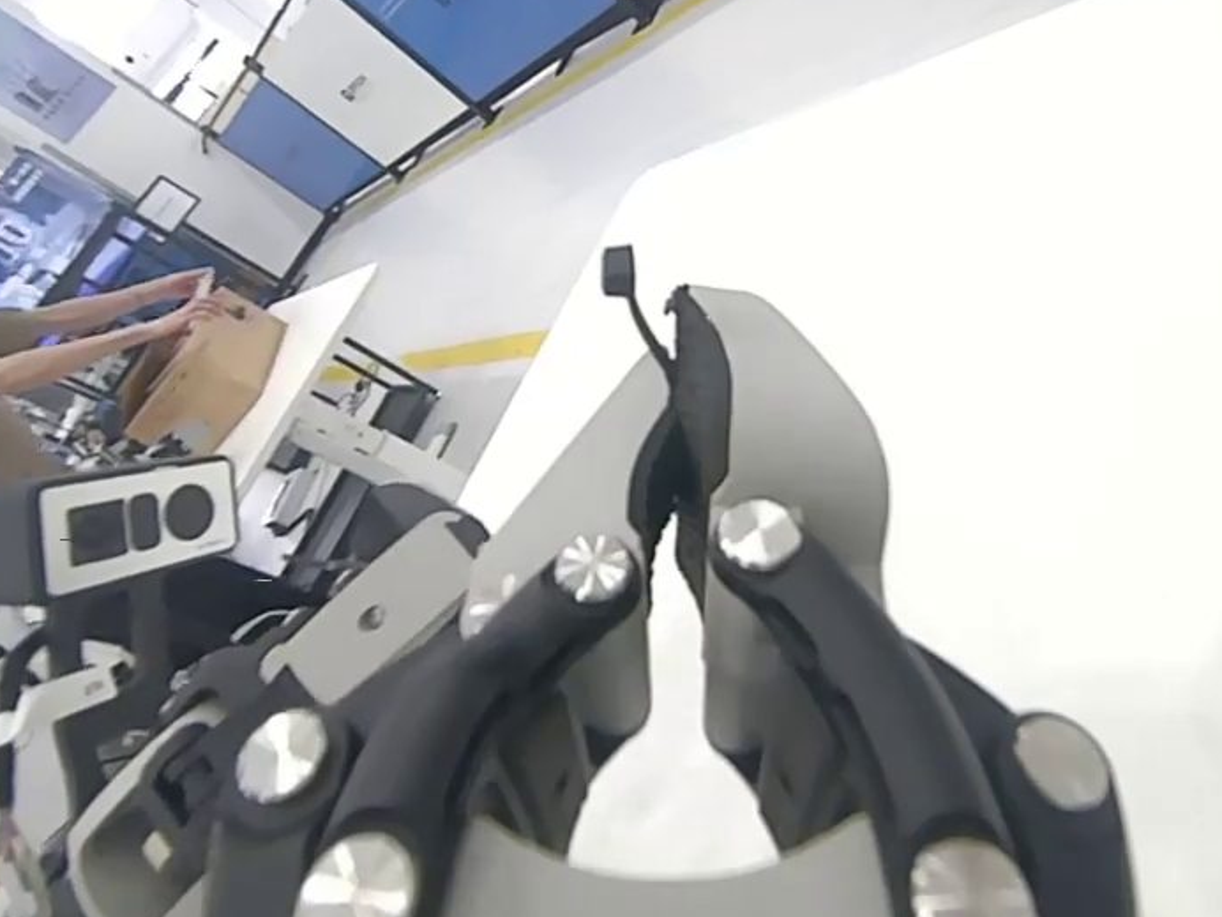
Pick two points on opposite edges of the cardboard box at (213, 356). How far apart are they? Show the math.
True span ≈ 33.3 cm
Endpoints: (154, 442), (250, 304)
Span in the image = √((250 − 154)² + (442 − 304)²) = 168 px
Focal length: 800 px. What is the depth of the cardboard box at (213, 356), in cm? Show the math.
Depth = focal length × true span / span in the image = 800 × 33.3 / 168 = 158.6 cm
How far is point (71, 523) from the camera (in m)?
0.222
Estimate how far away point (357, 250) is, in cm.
434.3
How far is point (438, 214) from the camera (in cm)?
358.4
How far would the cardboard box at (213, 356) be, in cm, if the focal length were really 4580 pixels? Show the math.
Depth = focal length × true span / span in the image = 4580 × 33.3 / 168 = 907.8 cm
